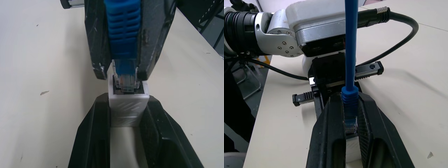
Input: Give an estimate of the distance between the small white plastic coupler at (128, 102) and the spot at (103, 104).
Output: My estimate is 1.3 cm.
Input: Can you tell how far the small white plastic coupler at (128, 102) is from the camera?
Output: It's 7.1 cm away.
Input: At what distance from the camera does the spot at (179, 137) appear?
Output: I'd say 6.0 cm.
